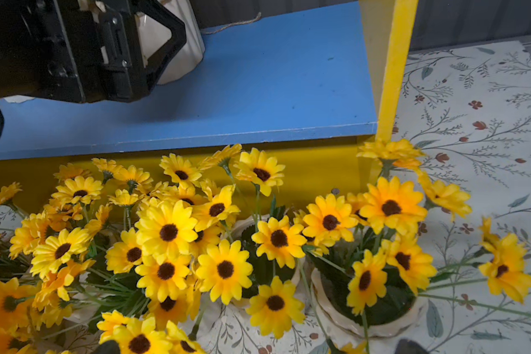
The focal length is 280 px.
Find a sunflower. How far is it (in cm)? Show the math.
Pixel: (392, 208)
Endpoints: (365, 204), (420, 206)
Size in pixels = √((420 − 365)² + (206 − 204)²) = 55 px
True size ≈ 3.2 cm
Distance from the camera = focal length × true size ÷ size in pixels = 280 × 3.2 ÷ 55 = 16.3 cm
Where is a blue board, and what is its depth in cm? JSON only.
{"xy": [278, 83], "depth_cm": 27.8}
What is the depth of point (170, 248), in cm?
17.8
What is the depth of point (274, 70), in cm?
29.2
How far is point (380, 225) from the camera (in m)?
0.168
